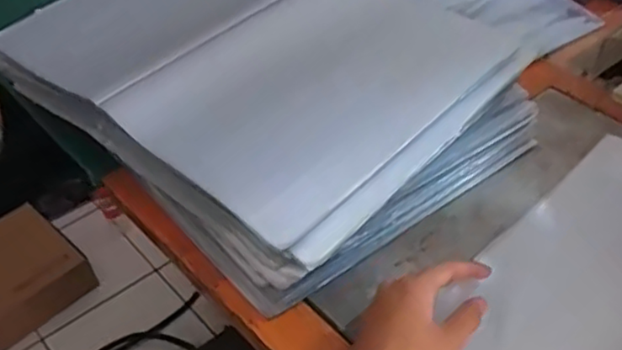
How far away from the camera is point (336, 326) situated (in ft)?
1.698

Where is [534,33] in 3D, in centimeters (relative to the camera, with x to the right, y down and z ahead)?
(27.4, -17.2, 79.6)

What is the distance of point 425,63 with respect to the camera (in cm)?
62.0

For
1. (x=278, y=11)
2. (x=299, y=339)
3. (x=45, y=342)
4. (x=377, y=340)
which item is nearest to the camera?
(x=377, y=340)

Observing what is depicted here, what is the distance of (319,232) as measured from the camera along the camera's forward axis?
51.0 centimetres

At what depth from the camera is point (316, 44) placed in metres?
0.630

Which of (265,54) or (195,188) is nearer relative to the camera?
(195,188)

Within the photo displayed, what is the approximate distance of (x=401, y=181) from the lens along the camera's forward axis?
0.546m

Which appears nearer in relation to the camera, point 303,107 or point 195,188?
point 195,188

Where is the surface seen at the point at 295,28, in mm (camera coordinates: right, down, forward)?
(-13, -142, 648)

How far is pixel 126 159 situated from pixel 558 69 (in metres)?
0.491

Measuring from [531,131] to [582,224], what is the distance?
0.460 ft

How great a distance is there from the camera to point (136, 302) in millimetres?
1538

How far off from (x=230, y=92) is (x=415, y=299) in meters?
0.264

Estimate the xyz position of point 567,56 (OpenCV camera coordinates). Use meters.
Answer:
(0.306, -0.140, 0.770)

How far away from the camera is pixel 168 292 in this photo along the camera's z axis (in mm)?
1544

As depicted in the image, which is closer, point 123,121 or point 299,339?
point 299,339

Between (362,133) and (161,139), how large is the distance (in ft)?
0.567

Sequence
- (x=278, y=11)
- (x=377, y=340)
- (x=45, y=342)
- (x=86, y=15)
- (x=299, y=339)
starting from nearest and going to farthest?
(x=377, y=340) < (x=299, y=339) < (x=278, y=11) < (x=86, y=15) < (x=45, y=342)

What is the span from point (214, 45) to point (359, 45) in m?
0.139

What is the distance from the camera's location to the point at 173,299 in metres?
1.523

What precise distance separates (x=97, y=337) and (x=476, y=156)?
1.123 m

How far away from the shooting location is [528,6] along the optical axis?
2.760 ft
